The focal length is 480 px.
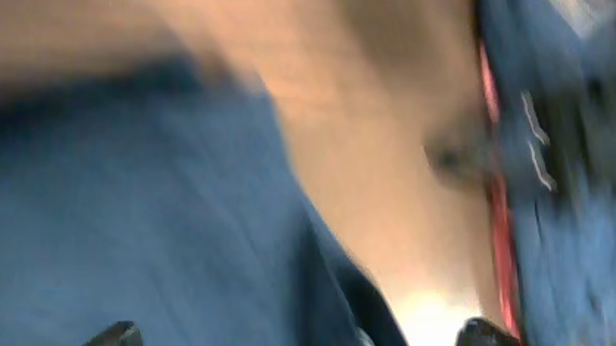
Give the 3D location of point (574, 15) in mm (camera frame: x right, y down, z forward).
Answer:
(286, -170, 516)

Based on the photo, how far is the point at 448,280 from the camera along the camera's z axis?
0.418 meters

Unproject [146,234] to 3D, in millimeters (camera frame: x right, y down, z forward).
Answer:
(-87, 33, 256)

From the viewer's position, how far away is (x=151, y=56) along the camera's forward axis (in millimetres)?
266

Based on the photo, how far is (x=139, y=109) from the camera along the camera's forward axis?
0.849 feet

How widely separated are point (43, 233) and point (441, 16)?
37.0cm

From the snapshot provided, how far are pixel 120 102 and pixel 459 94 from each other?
0.311m

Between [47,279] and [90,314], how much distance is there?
2.7 cm

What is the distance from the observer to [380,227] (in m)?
0.370

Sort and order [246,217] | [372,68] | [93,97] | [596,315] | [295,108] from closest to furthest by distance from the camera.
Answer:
[93,97], [246,217], [295,108], [372,68], [596,315]

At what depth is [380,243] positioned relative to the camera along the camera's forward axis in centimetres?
36.9

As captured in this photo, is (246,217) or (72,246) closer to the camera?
(72,246)

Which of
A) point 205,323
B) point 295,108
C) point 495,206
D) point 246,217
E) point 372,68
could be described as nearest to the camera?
point 205,323

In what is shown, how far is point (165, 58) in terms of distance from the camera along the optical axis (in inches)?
10.70

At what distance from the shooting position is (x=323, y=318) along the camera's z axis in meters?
0.325

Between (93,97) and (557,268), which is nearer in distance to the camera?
(93,97)

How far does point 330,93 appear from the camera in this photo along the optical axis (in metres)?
0.348

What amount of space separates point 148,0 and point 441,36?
272 millimetres

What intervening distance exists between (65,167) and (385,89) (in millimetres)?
245

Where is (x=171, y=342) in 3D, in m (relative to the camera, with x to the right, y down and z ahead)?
(-0.075, 0.093, 0.260)

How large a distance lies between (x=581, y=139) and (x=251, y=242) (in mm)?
188

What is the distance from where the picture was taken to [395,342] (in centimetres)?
36.5

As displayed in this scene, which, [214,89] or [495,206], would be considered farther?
[495,206]
